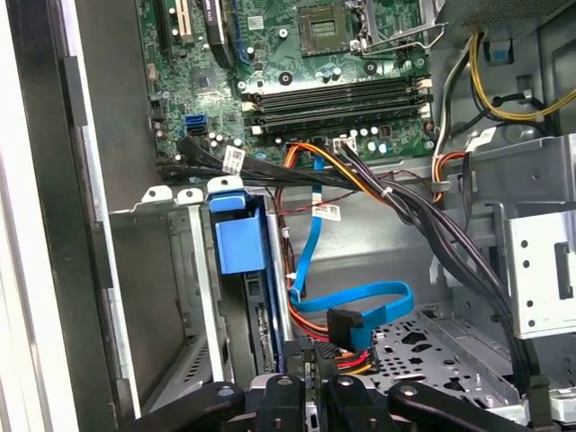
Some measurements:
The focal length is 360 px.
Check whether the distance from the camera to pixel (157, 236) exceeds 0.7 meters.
no
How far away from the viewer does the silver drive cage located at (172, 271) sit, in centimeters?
32.3 centimeters, roughly.
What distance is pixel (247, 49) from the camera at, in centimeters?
30.2 centimeters or so.
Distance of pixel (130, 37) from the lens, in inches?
11.4 inches, roughly.
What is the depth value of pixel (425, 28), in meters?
Roughly 0.291 meters from the viewpoint.
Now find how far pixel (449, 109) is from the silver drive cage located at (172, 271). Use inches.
Estimated: 11.3 inches.
